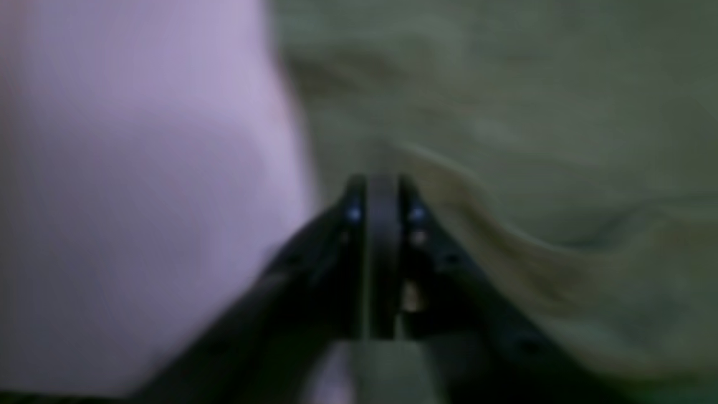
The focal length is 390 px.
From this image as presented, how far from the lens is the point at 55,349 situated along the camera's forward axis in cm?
23.1

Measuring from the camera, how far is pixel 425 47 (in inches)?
6.07

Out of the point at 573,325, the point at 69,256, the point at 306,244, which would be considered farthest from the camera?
the point at 69,256

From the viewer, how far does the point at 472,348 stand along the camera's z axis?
66 millimetres

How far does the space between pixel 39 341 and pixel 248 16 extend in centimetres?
22.5

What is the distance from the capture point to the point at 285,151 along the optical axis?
17.1 cm

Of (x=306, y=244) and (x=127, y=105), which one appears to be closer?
(x=306, y=244)

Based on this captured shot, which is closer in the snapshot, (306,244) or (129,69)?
(306,244)

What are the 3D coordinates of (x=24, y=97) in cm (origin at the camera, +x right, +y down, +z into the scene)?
(-16.7, -5.2, 20.4)

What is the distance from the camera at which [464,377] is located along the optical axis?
0.070 metres

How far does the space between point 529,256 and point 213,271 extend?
0.476 feet

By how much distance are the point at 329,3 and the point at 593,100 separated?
11.1 centimetres

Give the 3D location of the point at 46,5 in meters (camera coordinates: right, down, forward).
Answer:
(-0.146, -0.092, 0.191)

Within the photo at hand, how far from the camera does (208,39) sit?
6.74 inches

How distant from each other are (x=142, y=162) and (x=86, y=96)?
0.137 feet

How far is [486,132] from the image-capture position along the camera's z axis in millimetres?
154

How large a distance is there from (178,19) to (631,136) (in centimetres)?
19.2

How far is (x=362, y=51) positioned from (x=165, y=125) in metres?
0.097

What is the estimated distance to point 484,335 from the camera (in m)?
0.063

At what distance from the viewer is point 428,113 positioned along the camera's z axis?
0.513ft

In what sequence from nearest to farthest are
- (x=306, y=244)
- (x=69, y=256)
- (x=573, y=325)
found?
1. (x=306, y=244)
2. (x=573, y=325)
3. (x=69, y=256)

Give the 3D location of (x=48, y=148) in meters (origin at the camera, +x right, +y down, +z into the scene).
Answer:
(-0.157, -0.027, 0.205)
